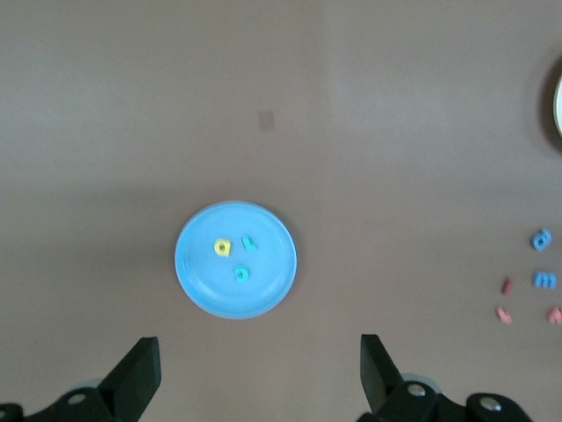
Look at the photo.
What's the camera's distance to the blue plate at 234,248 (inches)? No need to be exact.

23 inches

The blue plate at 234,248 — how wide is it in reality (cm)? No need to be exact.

20 centimetres

